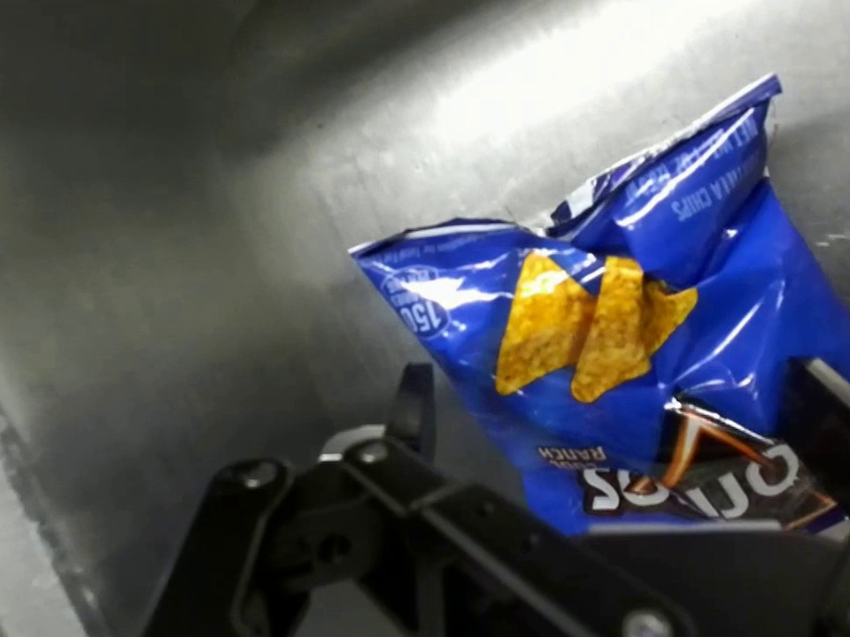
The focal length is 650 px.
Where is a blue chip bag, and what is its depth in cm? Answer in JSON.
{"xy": [611, 328], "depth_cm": 16.8}
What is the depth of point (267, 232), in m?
0.21
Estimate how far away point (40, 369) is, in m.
0.14
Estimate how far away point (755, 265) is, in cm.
16.3
